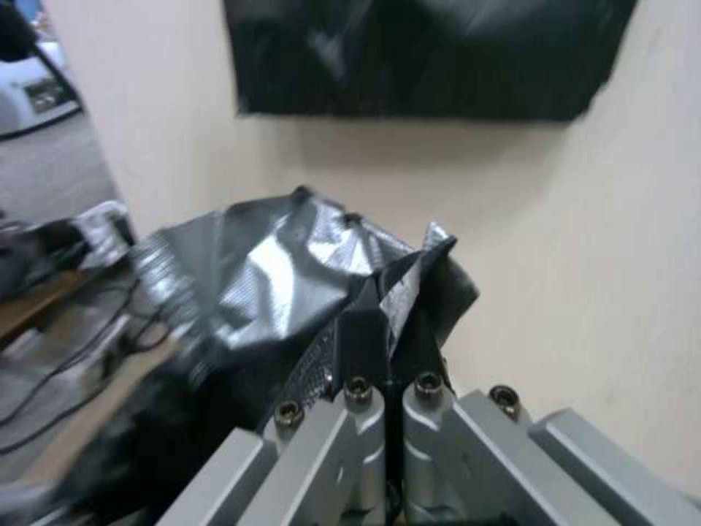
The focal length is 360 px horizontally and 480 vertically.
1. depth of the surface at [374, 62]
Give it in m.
About 0.290 m
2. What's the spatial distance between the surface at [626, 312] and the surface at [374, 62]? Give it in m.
About 0.346 m
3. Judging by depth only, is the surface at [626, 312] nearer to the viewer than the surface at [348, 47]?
Nope
